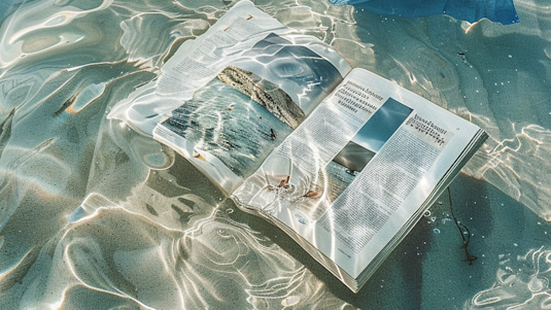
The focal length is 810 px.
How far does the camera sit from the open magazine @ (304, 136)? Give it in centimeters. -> 101.8
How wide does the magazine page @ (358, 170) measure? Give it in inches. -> 7.1
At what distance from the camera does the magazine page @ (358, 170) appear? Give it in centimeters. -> 98.9
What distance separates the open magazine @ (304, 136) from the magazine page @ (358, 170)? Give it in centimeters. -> 8.1
